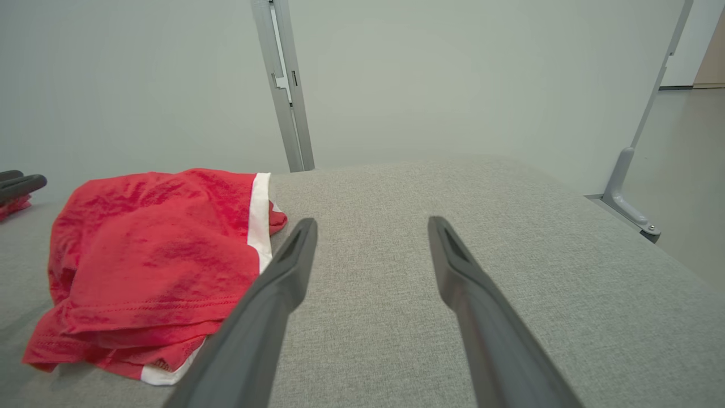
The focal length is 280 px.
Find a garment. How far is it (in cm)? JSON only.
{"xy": [153, 249], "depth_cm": 20.5}
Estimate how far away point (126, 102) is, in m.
0.626
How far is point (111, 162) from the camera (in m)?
0.685
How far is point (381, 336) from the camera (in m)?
0.207
